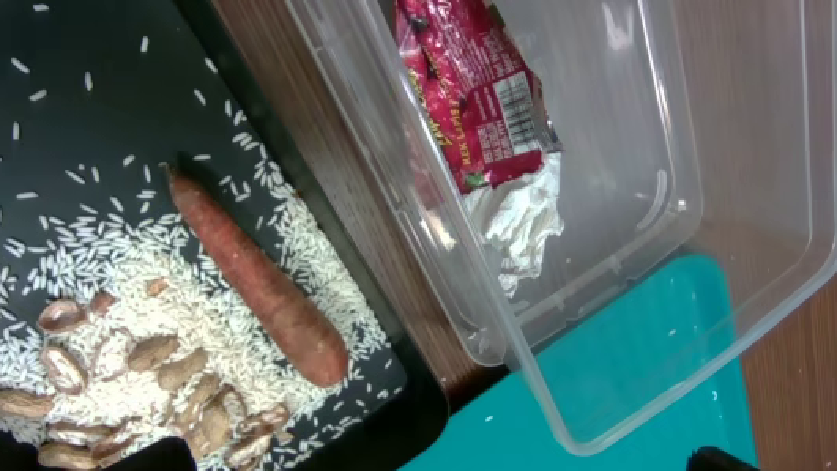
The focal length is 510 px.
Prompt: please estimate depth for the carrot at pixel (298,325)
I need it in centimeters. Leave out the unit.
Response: 24.4

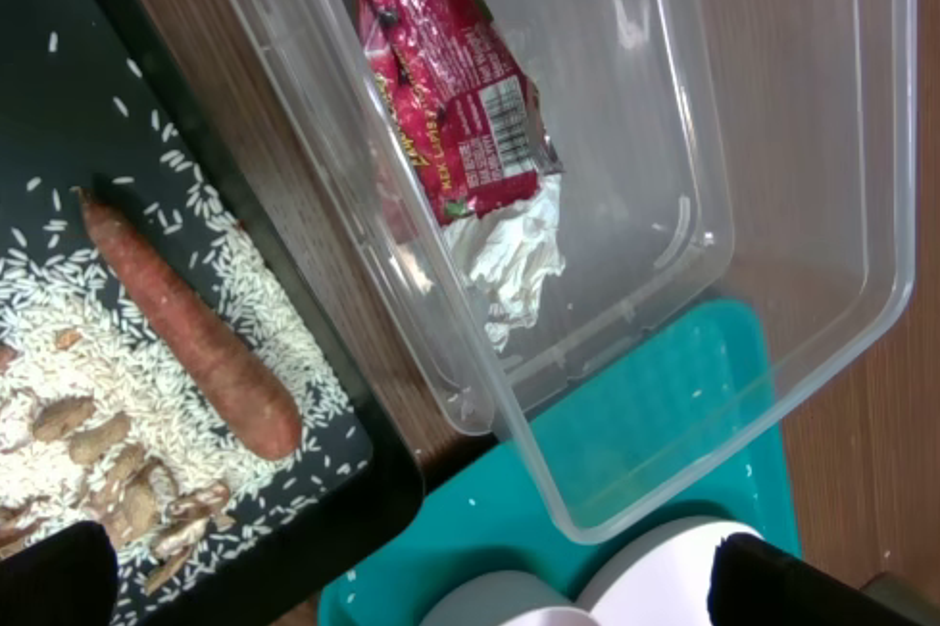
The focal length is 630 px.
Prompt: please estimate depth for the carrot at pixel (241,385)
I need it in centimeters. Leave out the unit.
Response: 24.4

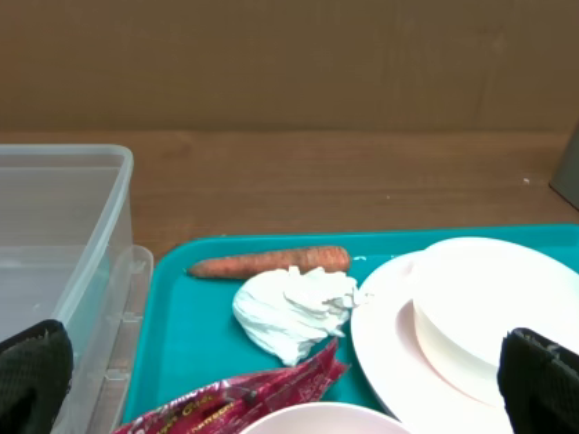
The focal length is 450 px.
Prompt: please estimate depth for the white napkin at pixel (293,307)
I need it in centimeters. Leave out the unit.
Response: 28.7

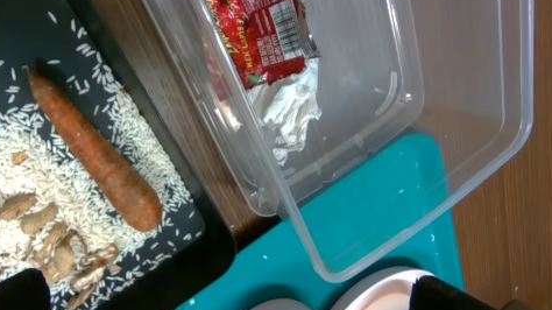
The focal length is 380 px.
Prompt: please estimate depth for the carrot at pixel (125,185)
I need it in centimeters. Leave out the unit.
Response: 24.4

